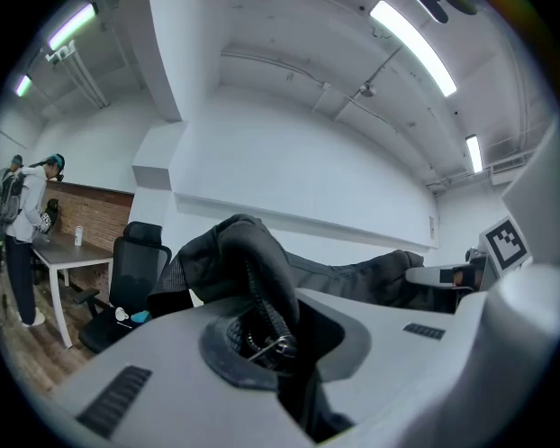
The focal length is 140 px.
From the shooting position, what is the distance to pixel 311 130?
1.462 m

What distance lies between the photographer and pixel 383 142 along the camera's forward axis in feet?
5.738

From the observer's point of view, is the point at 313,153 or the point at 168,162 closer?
the point at 168,162

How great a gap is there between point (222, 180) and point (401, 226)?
99.48 inches

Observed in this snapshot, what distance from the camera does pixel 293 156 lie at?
4.380 ft

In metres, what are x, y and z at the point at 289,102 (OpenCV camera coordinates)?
(0.133, -1.621, 1.443)

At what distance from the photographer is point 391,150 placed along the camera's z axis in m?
1.833

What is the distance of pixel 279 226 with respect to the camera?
1364mm

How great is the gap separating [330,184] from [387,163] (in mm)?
1418

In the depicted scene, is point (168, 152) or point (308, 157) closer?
point (168, 152)

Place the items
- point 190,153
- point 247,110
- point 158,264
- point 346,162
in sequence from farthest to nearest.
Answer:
point 346,162 → point 247,110 → point 190,153 → point 158,264

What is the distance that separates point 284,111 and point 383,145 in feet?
5.780

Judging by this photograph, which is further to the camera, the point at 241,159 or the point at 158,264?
the point at 241,159

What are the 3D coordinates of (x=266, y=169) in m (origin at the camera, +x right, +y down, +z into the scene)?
(-0.133, -0.527, 1.239)

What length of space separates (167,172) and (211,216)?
0.548m

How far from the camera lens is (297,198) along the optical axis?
128.9 centimetres

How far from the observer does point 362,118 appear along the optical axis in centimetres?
147.4

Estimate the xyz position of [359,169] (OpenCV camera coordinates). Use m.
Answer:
(1.061, -0.717, 1.588)

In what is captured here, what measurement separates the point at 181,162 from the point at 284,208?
3.434ft

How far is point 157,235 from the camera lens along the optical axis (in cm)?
83.1

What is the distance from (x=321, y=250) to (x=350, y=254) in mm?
435

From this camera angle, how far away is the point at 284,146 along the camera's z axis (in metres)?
1.327

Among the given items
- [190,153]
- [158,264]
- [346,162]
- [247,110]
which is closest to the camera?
[158,264]
